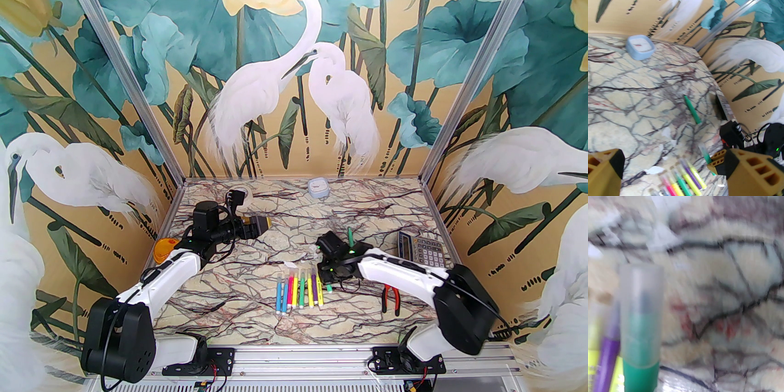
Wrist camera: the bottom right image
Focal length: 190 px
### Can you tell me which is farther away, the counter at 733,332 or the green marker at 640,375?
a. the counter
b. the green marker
a

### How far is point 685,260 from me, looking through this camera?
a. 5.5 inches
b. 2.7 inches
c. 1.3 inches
a

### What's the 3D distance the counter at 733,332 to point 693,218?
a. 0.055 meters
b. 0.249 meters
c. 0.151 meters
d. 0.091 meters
d

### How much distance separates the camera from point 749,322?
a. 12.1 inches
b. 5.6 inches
b

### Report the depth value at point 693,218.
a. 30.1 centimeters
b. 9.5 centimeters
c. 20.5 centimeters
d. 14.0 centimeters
d

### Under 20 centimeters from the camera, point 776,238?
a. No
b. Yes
b

